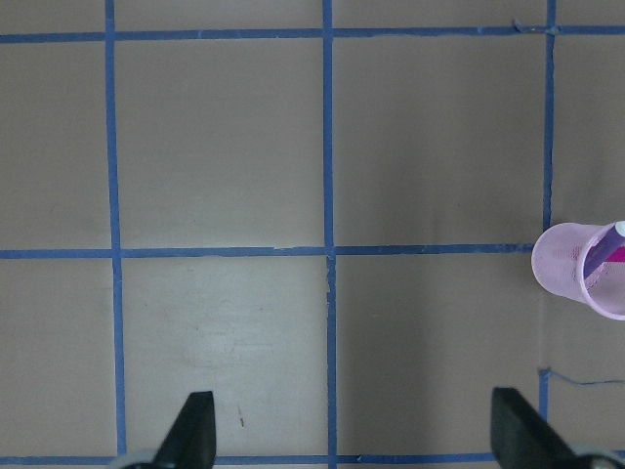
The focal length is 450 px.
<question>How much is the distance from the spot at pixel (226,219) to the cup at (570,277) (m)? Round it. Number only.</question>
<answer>0.36</answer>
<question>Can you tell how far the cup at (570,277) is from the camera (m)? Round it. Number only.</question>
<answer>0.43</answer>
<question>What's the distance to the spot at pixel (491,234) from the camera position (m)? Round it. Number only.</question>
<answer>0.51</answer>
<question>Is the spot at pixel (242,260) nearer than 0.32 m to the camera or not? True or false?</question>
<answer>false</answer>
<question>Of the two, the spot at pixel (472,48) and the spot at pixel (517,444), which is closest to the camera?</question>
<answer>spot at pixel (517,444)</answer>
